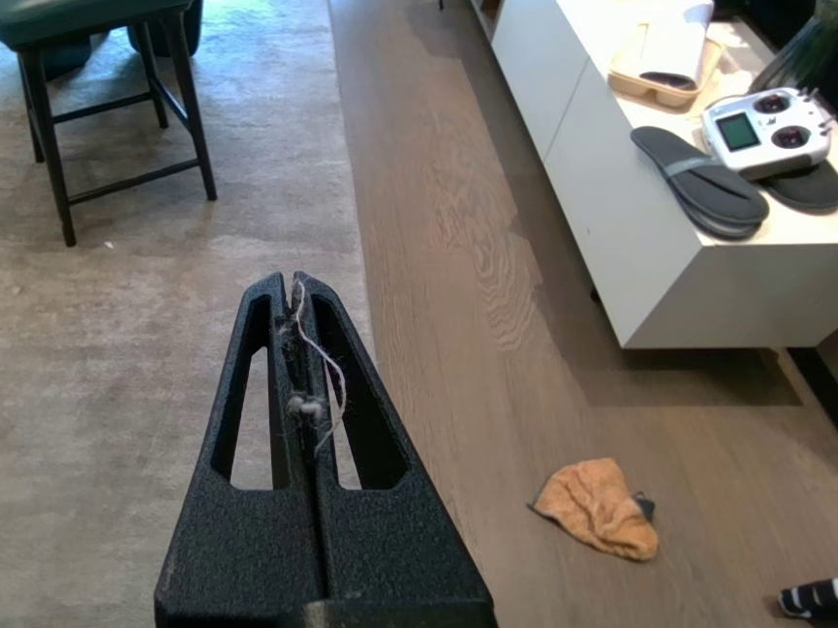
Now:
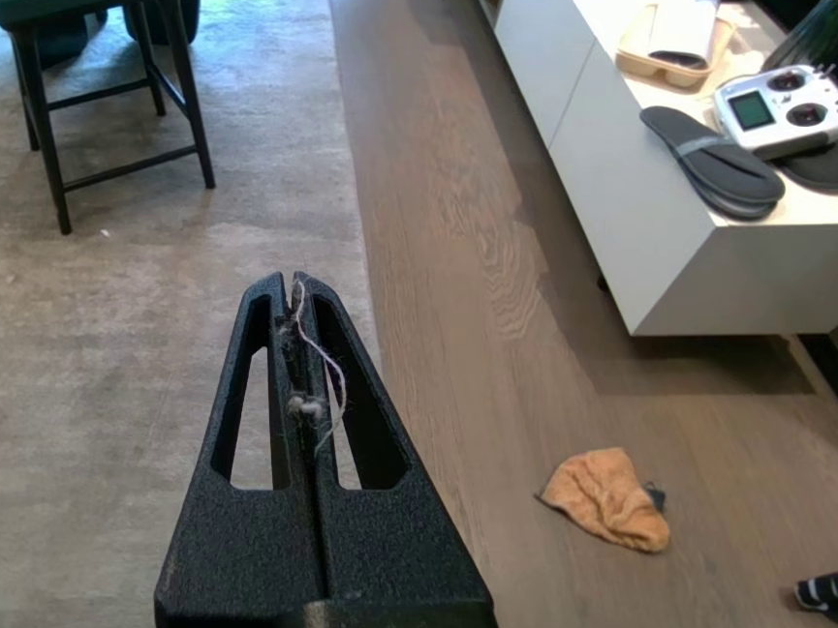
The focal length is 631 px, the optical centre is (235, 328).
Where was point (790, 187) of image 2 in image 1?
[774, 207]
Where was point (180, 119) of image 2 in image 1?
[182, 131]
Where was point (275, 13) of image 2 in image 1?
[276, 24]
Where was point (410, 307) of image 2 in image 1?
[407, 319]
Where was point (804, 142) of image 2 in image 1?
[788, 164]
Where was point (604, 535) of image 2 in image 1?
[594, 544]
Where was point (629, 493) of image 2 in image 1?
[619, 502]
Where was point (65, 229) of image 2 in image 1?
[69, 241]
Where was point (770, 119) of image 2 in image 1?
[756, 141]
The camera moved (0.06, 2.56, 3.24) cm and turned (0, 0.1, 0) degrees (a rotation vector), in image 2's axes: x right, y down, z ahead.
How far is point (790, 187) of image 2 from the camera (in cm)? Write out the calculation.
In image 1: (774, 207)
Lens distortion: too large to triangulate
Estimated depth ≈ 101.8 cm
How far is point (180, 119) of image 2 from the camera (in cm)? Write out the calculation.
In image 1: (182, 131)
Lens distortion: small
Corrected for the turn = (182, 131) rotated by (0, -0.1, 0) degrees = (181, 131)
Shift in y = 131 - 119 = 12 px
Pixels from centre = 131 - 328 = -197 px
Depth = (focal length · move down - pixels from centre · move ahead) / shift = (631 · 2.56 - (-197) · 3.24) / 12 = (1615.36 - (-638.28)) / 12 = 2253.64 / 12 = 187.8 cm
